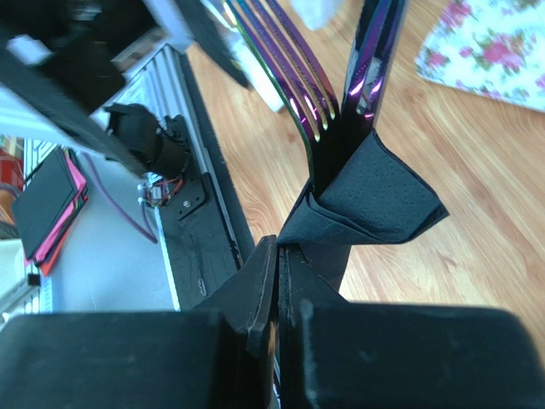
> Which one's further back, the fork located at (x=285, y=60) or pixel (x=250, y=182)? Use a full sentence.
Checking the fork located at (x=285, y=60) against pixel (x=250, y=182), the farther from the camera turns out to be pixel (x=250, y=182).
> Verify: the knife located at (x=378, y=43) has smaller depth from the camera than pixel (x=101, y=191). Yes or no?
Yes
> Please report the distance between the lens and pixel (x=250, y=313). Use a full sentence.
By my estimate, pixel (x=250, y=313) is 76 mm from the camera.
